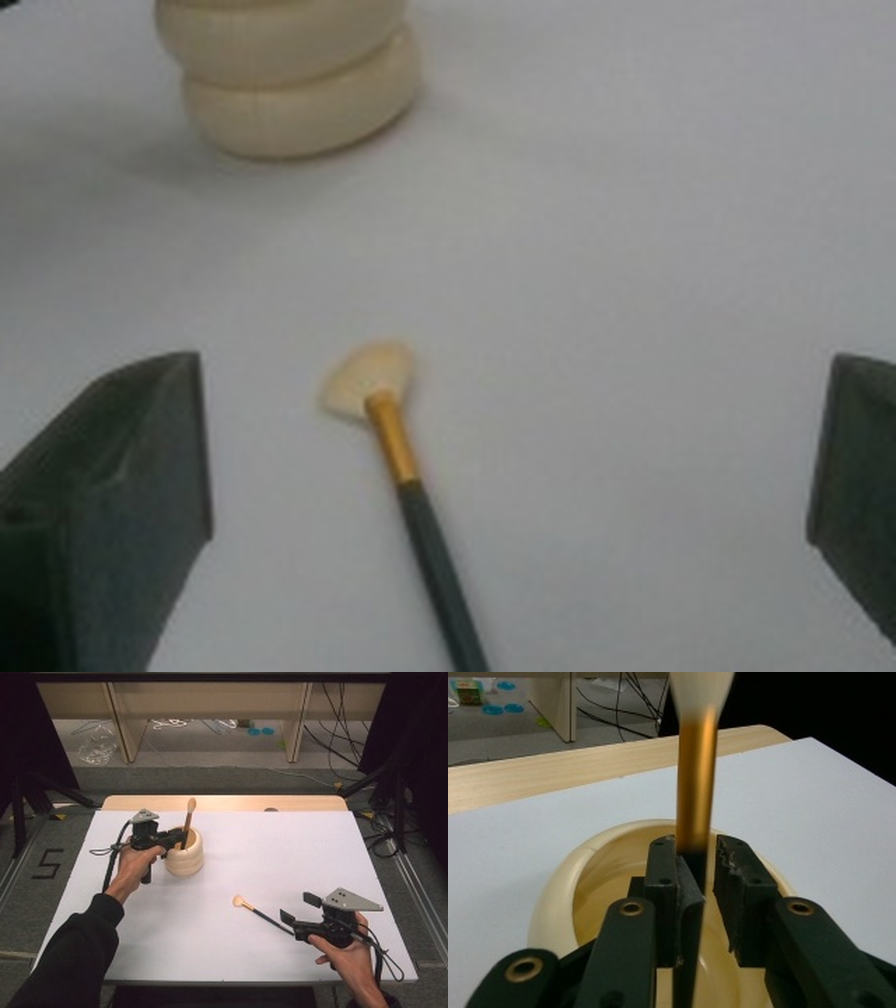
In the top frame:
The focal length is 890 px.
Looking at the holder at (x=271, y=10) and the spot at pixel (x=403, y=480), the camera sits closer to the spot at pixel (x=403, y=480).
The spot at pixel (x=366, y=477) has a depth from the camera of 23.3 cm.
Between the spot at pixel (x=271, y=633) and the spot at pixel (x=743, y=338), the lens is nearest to the spot at pixel (x=271, y=633).
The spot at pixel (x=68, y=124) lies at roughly 41.7 cm from the camera.
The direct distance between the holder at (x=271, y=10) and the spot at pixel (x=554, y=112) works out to 11.8 cm.
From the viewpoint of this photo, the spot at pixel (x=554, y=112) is 36.2 cm away.
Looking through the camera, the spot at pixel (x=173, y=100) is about 42.0 cm away.
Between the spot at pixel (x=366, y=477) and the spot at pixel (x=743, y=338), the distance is 11.2 cm.
